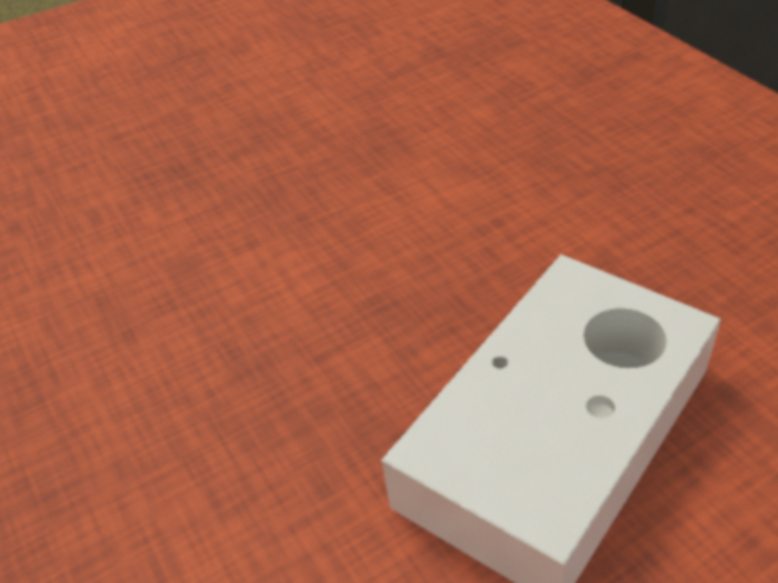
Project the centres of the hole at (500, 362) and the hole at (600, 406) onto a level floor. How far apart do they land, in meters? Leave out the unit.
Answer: 0.035
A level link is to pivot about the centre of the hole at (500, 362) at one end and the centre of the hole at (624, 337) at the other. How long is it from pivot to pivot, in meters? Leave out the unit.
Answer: 0.042
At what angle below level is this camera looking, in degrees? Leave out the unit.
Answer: 44
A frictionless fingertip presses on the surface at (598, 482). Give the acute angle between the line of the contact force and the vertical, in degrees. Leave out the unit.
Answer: 0
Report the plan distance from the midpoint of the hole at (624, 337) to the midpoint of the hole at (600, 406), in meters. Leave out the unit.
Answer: 0.031
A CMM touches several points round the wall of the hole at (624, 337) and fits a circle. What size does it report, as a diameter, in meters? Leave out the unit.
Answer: 0.027
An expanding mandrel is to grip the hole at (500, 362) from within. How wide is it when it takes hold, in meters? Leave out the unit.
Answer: 0.006
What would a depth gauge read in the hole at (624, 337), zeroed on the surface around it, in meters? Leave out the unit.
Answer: 0.022
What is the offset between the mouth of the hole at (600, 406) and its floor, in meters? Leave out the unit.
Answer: 0.004
